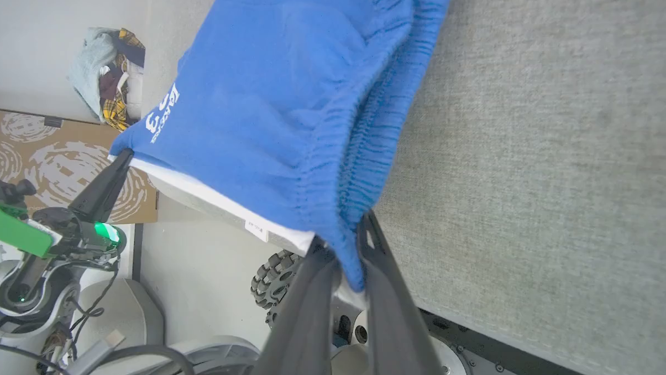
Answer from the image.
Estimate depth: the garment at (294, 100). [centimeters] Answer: 16.0 centimeters
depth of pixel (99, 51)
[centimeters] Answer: 122.7 centimeters
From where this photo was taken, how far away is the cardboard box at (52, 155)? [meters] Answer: 1.309 meters
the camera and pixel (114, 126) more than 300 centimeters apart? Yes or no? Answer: no
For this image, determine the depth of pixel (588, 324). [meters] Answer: 0.099 meters
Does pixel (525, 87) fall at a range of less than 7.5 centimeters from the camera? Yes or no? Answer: no
